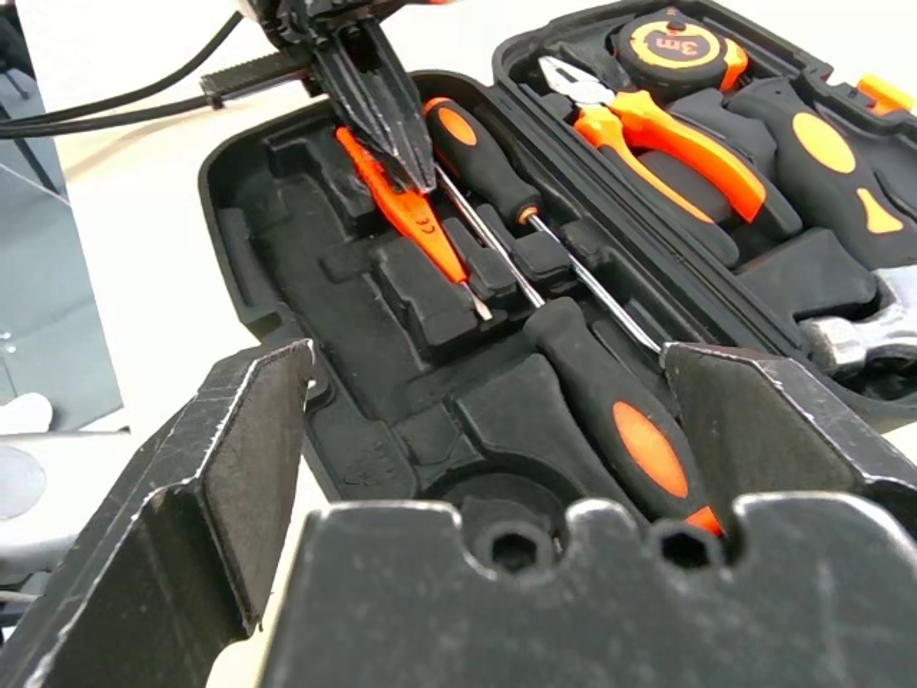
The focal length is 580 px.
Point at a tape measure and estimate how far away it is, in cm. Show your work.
Position in the image: (669, 53)
Edges: (622, 28), (730, 88)
Apparent size = √((730 - 622)² + (88 - 28)²) = 124 px
Physical size ≈ 6.4 cm
Depth = focal length · physical size / apparent size = 580 · 6.4 / 124 = 29.9 cm
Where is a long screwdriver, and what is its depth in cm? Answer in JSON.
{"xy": [469, 149], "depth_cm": 25.4}
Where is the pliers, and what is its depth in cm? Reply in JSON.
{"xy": [622, 121], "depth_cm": 26.4}
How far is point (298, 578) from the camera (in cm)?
4.6
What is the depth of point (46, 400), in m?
1.115
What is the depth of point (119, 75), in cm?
33.8
